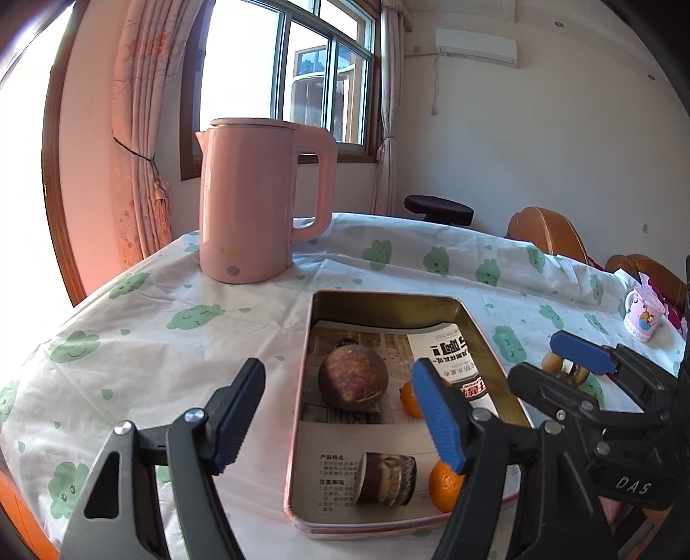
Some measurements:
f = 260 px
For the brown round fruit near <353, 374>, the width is 4.7 cm.
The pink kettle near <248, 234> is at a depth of 31.0 cm.
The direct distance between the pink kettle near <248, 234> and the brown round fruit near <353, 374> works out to 22.9 cm.
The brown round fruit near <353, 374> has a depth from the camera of 16.3 cm.
